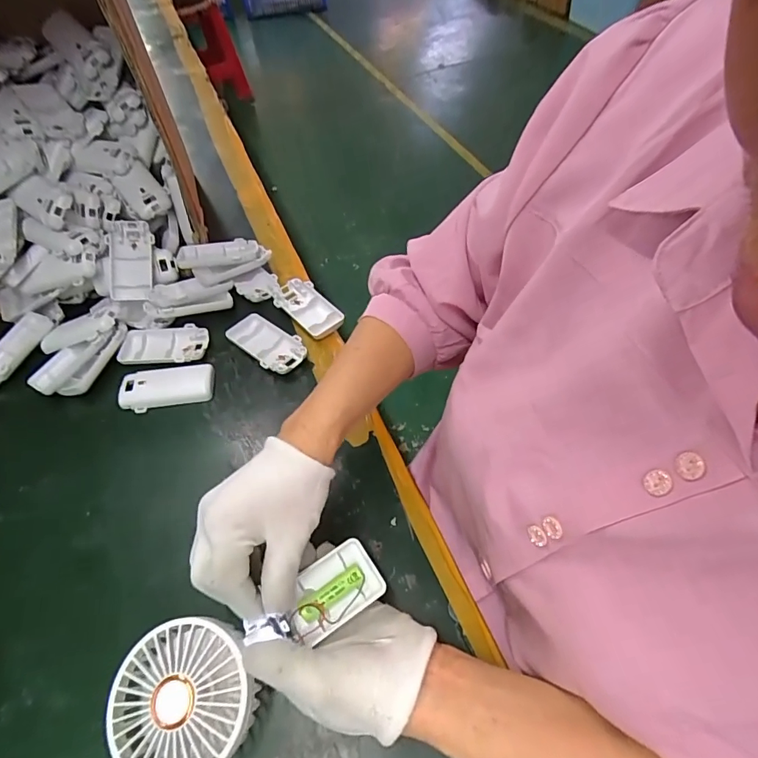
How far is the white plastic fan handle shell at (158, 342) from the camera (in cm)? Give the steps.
Opposite edges: (118, 351), (209, 340)
Actual size: about 10.3 cm
Size in pixels = sqrt((209 - 118)^2 + (351 - 340)^2) = 92 px
Focal length: about 440 px
Depth = focal length * actual size / size in pixels = 440 * 10.3 / 92 = 49.3 cm
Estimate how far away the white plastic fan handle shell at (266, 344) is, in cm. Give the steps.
Opposite edges: (241, 319), (298, 365)
Actual size: about 8.2 cm
Size in pixels = sqrt((298 - 241)^2 + (365 - 319)^2) = 73 px
Depth = focal length * actual size / size in pixels = 440 * 8.2 / 73 = 49.4 cm
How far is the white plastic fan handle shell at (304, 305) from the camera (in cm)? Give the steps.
Opposite edges: (284, 284), (333, 332)
Actual size: about 8.2 cm
Size in pixels = sqrt((333 - 284)^2 + (332 - 284)^2) = 69 px
Depth = focal length * actual size / size in pixels = 440 * 8.2 / 69 = 52.3 cm
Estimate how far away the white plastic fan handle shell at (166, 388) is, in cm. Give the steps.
Opposite edges: (117, 395), (214, 382)
Actual size: about 10.3 cm
Size in pixels = sqrt((214 - 117)^2 + (395 - 382)^2) = 98 px
Depth = focal length * actual size / size in pixels = 440 * 10.3 / 98 = 46.2 cm
